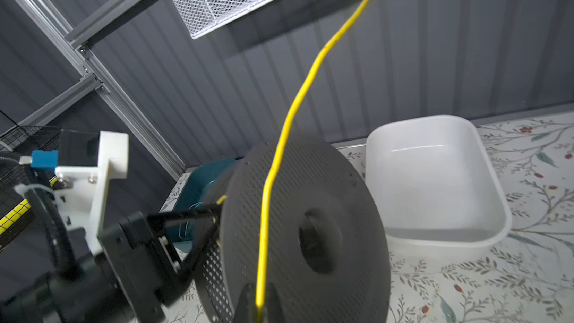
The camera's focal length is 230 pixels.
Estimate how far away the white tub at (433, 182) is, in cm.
37.7
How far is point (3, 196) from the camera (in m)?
0.478
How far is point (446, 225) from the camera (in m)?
0.359
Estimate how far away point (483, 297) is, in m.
0.291
